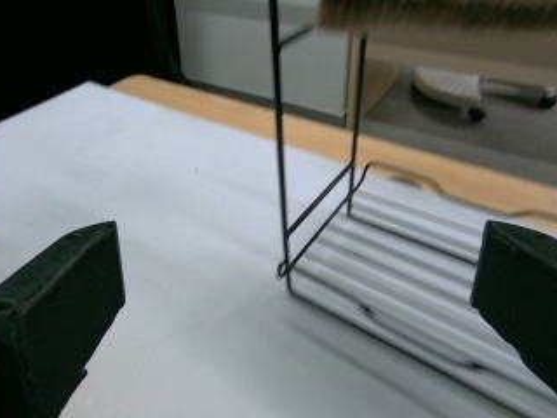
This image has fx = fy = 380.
Work out how far point column 364, row 159 is from the camera's viewpoint. Roughly is fine.
Depth: 471mm.
What depth would a depth sensor at the camera report for point column 296, row 77? Roughly is fine.
It's roughly 1603mm from the lens.
What distance separates point column 350, row 54 from the camera? Roughly is fine.
1435mm, roughly.
